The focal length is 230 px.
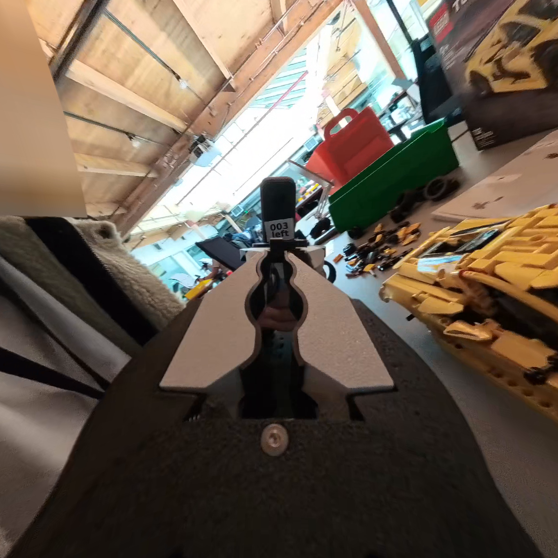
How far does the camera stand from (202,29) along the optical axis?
316.3 centimetres

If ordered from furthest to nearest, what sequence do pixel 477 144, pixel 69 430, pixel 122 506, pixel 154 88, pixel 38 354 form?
pixel 154 88, pixel 477 144, pixel 38 354, pixel 69 430, pixel 122 506

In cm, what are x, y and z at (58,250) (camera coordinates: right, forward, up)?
(-23.8, 25.3, 3.1)

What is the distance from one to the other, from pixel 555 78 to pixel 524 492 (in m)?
0.506

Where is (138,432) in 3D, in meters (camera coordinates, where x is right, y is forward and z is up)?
(-0.033, 0.054, -0.036)

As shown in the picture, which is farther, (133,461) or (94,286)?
(94,286)

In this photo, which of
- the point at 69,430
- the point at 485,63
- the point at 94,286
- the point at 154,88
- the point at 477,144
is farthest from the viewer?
the point at 154,88

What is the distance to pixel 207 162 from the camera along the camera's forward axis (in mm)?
4781

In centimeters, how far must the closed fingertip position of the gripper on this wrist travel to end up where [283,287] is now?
10.5

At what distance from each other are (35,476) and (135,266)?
0.206 meters

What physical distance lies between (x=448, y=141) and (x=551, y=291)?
1.661 ft

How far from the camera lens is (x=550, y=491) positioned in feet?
0.337

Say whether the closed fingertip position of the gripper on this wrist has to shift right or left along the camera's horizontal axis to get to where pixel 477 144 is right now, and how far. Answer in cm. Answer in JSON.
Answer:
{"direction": "right", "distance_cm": 40.2}

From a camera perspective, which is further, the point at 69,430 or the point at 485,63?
the point at 485,63

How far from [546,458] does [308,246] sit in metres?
0.208

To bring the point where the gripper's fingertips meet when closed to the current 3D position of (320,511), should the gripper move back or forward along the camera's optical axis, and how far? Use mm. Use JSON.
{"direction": "back", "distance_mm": 112}

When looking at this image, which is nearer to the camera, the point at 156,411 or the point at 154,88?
the point at 156,411

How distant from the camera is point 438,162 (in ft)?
1.630

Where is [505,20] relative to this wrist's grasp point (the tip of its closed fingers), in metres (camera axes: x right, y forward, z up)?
(0.319, 0.177, 0.348)

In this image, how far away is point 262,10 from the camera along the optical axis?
3.615 meters

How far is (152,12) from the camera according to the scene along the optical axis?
2.619 metres

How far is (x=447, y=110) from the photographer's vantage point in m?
1.431

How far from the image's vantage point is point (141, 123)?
3834mm

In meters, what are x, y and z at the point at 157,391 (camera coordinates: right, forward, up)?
(-0.033, 0.063, -0.030)

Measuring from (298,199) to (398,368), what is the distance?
12.351 ft

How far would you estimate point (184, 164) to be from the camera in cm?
475.4
